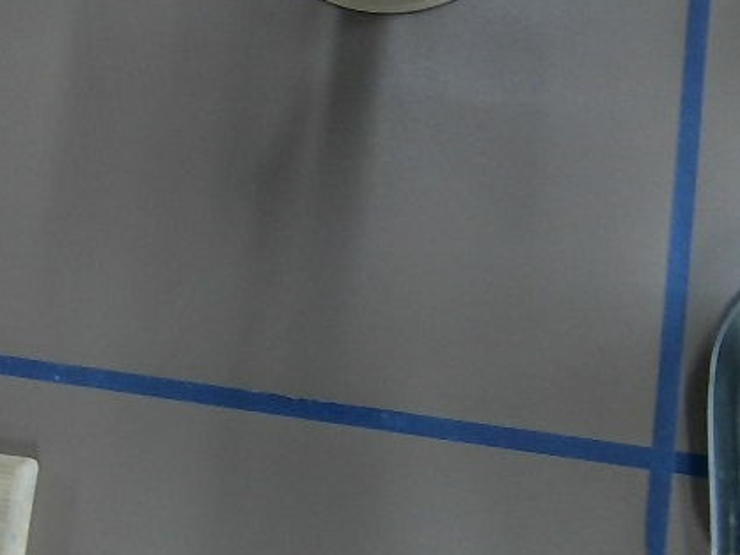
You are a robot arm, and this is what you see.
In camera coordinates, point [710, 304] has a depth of thirty-nine centimetres.
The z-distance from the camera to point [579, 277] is forty centimetres.
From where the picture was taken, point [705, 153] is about forty centimetres away.
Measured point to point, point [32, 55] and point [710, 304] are thirty-six centimetres apart.
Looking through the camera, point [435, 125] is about forty-one centimetres away.
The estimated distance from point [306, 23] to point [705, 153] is twenty centimetres.
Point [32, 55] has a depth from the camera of forty-two centimetres.
